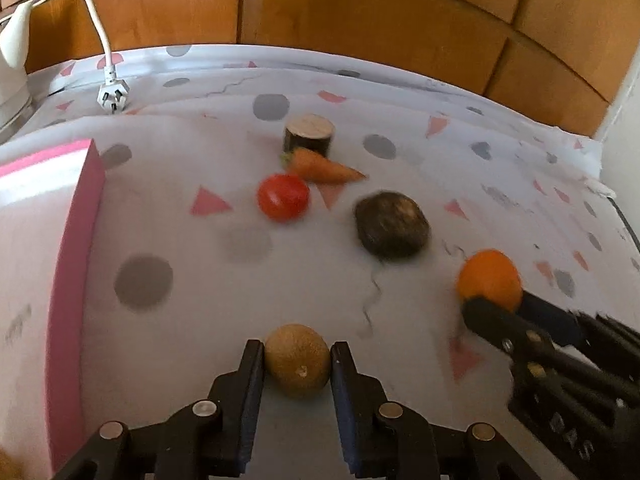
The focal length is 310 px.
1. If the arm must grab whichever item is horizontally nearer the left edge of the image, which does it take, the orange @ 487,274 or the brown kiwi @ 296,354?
the brown kiwi
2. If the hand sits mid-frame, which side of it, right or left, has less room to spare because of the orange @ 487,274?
right
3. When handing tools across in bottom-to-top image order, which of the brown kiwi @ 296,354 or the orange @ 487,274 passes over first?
the brown kiwi
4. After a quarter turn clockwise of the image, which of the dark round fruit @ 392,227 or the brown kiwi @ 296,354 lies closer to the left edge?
the brown kiwi
